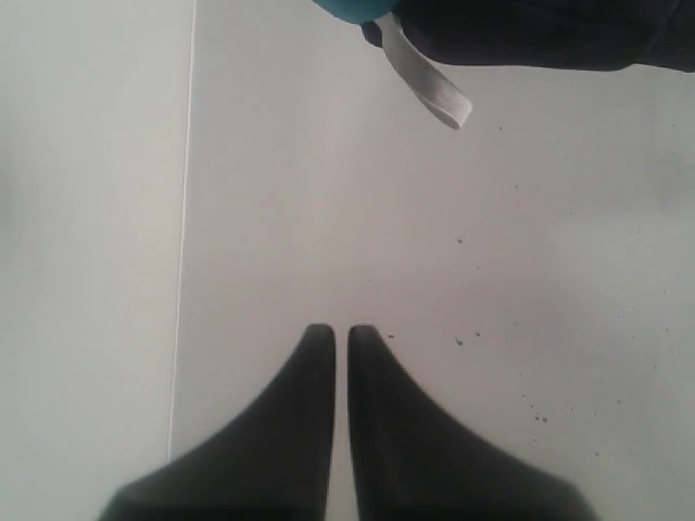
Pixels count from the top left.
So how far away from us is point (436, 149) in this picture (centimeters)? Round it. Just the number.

69

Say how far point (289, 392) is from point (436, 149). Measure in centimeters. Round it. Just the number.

63

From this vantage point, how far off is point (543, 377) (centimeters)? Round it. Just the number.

67

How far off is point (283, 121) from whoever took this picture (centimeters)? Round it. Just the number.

70

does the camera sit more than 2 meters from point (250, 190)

no

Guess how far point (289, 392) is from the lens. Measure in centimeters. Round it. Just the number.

9

